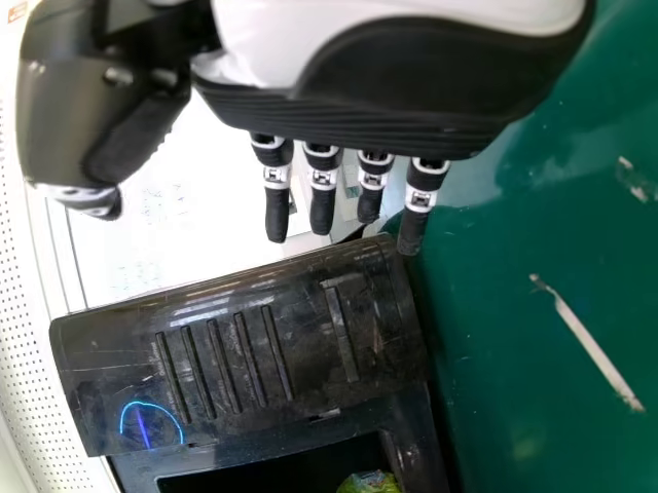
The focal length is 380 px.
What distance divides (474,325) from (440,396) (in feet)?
0.364

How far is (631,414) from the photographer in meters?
0.097

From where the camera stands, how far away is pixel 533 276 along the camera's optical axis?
5.59 inches

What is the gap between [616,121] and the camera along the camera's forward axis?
0.085 m

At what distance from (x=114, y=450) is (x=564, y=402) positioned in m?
0.288

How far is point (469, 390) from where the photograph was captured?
0.741 feet

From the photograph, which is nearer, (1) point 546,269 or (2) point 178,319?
(1) point 546,269

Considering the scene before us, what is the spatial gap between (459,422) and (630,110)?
0.825 feet

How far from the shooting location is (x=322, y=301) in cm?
24.2

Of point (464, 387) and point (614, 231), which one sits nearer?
point (614, 231)

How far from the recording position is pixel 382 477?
26.8 cm

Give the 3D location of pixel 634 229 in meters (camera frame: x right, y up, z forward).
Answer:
(0.084, -0.002, 0.088)

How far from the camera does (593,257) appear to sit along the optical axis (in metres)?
0.107

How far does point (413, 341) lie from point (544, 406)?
0.355 ft

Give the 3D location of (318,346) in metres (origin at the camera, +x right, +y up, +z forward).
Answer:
(-0.016, -0.081, 0.238)

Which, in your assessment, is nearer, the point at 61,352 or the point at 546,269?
the point at 546,269

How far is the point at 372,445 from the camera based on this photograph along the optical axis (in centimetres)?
27.6

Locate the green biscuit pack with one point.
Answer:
[370,483]
